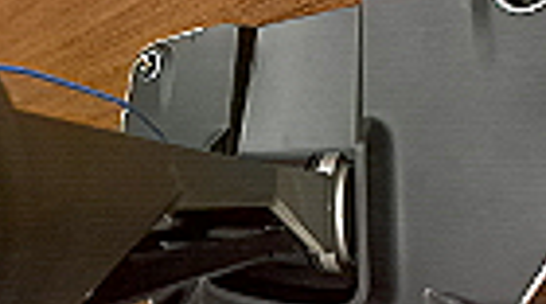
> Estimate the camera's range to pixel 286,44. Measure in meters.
Roughly 0.558 m.
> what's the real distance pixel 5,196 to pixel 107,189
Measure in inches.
Roughly 1.2 in.
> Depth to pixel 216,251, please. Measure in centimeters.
Roughly 23.6 cm.
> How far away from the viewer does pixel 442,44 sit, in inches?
Roughly 16.4 in.
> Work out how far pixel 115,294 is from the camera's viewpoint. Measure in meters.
Roughly 0.167 m.
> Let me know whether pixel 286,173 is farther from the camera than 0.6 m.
Nope.
